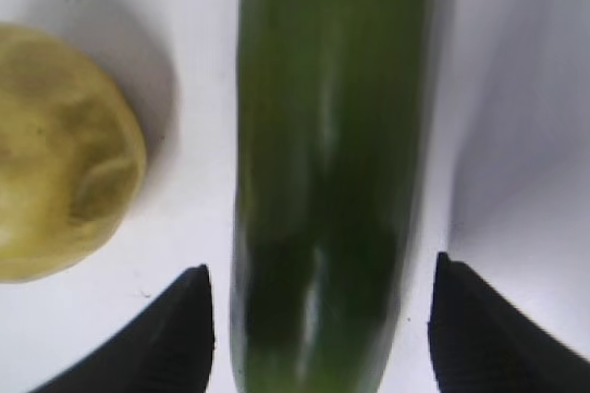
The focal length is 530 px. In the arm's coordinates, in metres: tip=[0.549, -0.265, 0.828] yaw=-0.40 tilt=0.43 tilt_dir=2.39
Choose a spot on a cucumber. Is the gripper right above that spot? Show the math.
Cucumber: pixel (332, 43)
Going straight down, the gripper lands at: (321, 295)
Gap right in the picture ≈ 0.004 m
Gap up in the picture ≈ 0.056 m
Picture right, in the arm's axes = (cos(yaw), sin(yaw)) = (cos(-0.40), sin(-0.40)) = (0.921, -0.389)
Picture up, in the arm's axes = (-sin(yaw), cos(yaw)) = (0.389, 0.921)
Move = gap right · picture right + gap up · picture up = 0.004 · (0.921, -0.389) + 0.056 · (0.389, 0.921) = (0.025, 0.050) m
Target = tip + move = (0.549, -0.265) + (0.025, 0.050) = (0.574, -0.215) m
Length of the move = √(0.025² + 0.050²) = 0.056 m
Lined up (within 0.02 m)? 0.056 ≥ 0.02, so no
